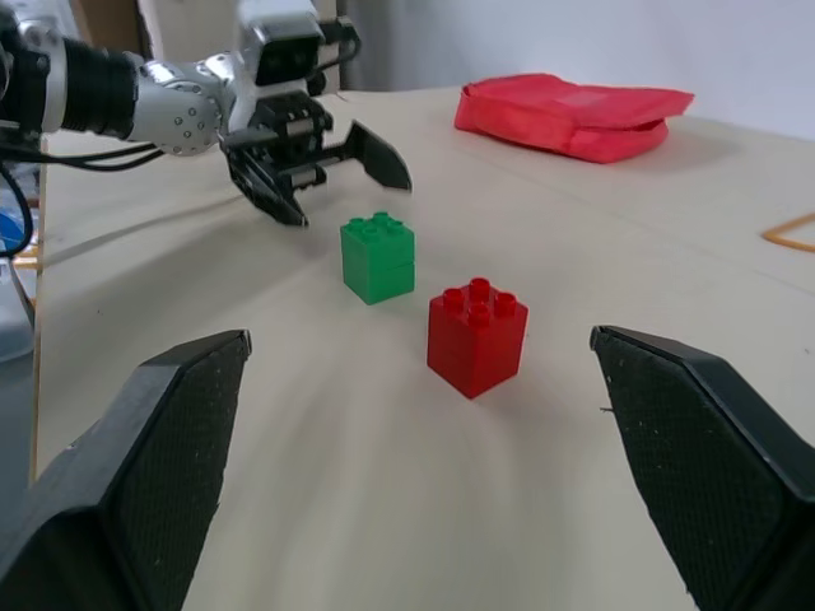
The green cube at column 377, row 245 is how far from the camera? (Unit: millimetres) 270 mm
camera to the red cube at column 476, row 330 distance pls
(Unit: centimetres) 20.2 cm
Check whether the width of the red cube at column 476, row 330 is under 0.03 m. no
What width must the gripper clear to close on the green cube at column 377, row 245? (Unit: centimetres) 4.1 cm
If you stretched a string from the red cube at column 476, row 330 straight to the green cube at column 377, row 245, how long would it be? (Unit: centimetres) 9.1 cm
